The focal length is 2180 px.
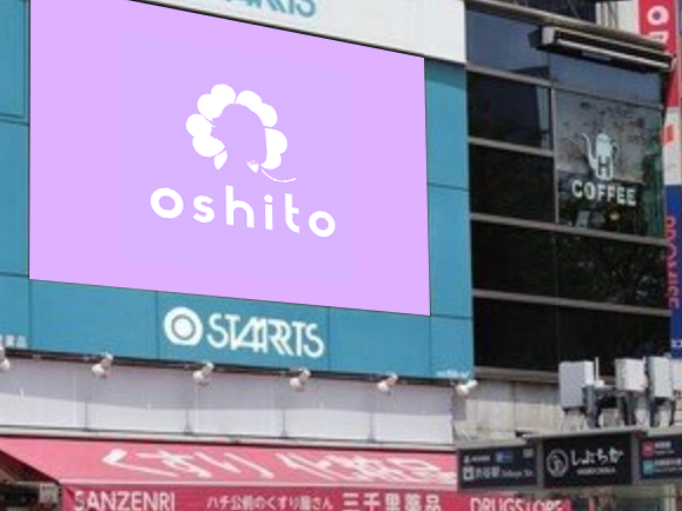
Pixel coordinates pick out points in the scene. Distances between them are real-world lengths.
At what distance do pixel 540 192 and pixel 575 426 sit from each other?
4659 millimetres

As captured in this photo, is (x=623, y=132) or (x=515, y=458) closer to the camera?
(x=515, y=458)

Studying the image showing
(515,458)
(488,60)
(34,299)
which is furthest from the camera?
(488,60)

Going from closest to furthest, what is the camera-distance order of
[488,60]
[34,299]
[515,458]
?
1. [515,458]
2. [34,299]
3. [488,60]

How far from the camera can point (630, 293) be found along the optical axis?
128 feet

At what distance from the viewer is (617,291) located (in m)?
38.7

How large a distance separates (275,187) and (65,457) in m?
6.03

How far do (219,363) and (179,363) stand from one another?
0.70m

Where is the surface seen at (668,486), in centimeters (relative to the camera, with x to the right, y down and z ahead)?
(343, 243, 2303)

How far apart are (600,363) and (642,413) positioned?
7.93 meters

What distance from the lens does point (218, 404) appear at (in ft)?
104

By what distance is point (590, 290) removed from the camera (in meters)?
38.1

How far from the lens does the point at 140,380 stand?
30.7 metres

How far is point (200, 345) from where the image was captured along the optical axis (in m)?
31.3

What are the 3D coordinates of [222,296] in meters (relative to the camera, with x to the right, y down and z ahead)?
(-1.73, 0.59, 31.59)

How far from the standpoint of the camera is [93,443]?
29.6m

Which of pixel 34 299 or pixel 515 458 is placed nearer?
pixel 515 458

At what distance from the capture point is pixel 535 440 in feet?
78.9

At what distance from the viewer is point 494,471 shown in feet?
81.0

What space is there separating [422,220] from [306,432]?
4.15 metres

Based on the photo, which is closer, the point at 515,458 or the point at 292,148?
the point at 515,458

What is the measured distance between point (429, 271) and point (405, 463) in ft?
10.7

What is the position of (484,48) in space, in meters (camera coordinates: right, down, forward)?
(2.40, -3.45, 36.64)
